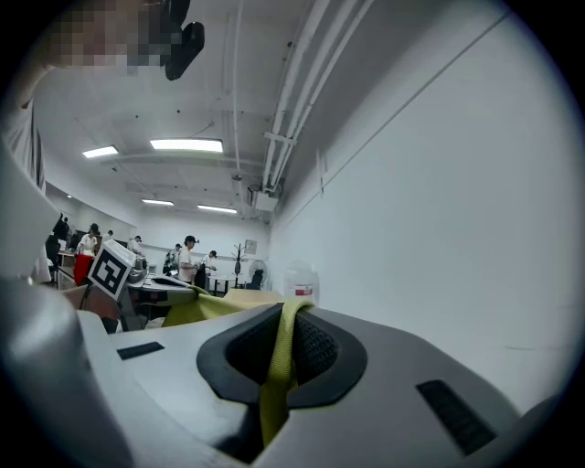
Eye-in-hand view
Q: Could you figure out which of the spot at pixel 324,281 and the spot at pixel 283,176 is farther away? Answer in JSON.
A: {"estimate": "spot at pixel 283,176"}
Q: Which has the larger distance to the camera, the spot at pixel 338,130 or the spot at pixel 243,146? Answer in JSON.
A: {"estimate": "spot at pixel 243,146"}
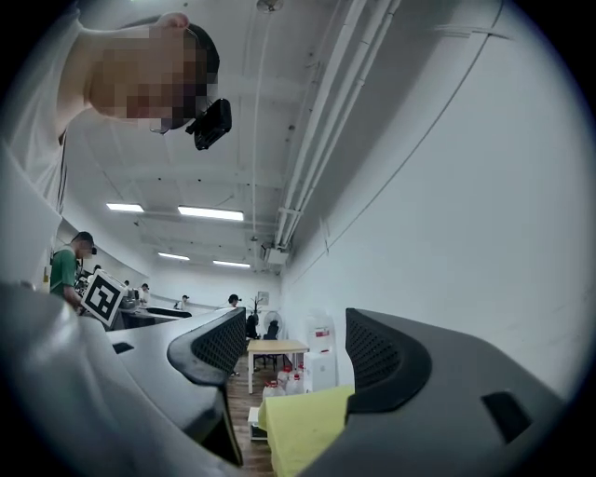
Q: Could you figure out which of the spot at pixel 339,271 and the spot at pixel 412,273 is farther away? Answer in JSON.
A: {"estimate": "spot at pixel 339,271"}
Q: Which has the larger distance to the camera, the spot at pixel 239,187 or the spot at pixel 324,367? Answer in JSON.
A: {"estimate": "spot at pixel 239,187"}
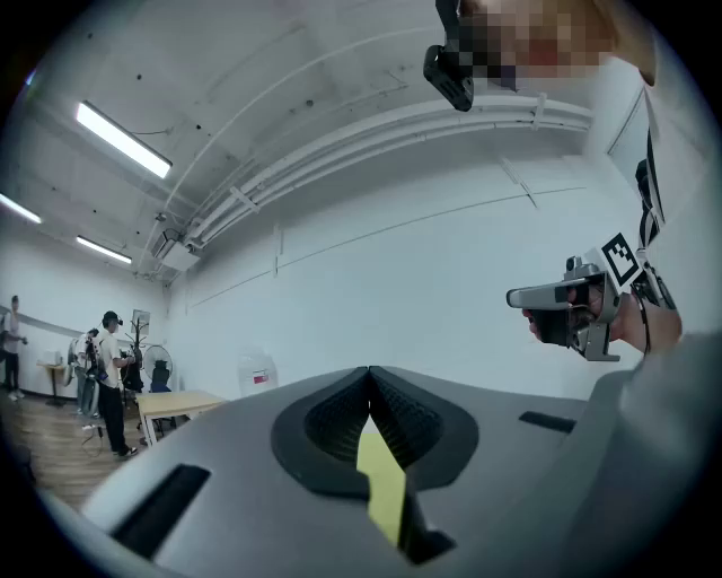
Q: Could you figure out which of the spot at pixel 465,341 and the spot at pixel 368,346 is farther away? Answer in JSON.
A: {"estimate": "spot at pixel 368,346"}
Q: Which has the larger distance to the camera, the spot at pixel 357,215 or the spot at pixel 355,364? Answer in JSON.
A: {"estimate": "spot at pixel 357,215"}
